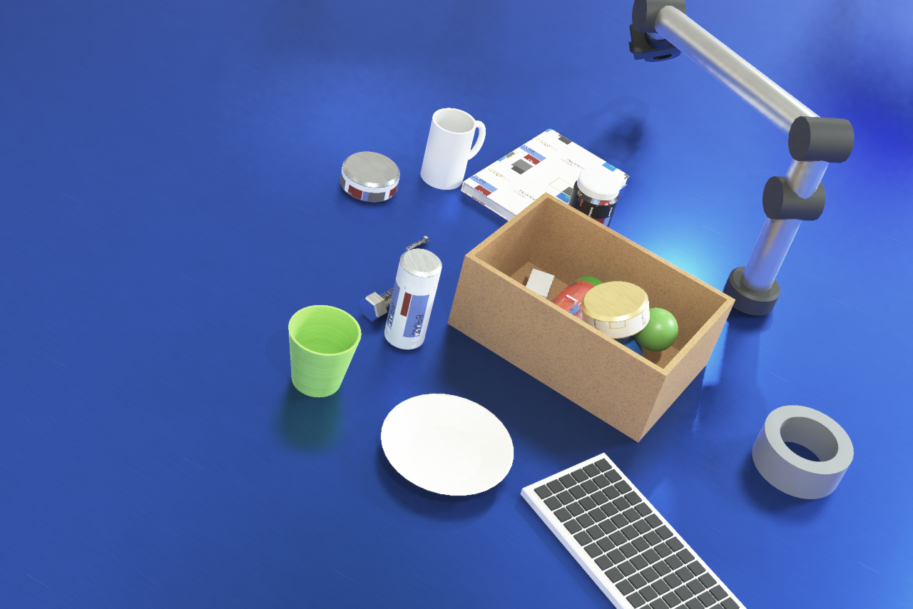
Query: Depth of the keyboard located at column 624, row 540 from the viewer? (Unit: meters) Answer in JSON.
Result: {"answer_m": 1.5}
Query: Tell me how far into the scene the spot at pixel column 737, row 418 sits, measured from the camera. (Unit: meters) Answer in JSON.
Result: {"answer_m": 1.7}
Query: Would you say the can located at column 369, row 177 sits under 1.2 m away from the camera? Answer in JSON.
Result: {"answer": false}
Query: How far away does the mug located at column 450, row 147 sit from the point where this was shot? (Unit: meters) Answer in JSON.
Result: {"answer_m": 1.9}
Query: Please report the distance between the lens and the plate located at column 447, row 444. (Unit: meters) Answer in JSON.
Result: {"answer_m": 1.6}
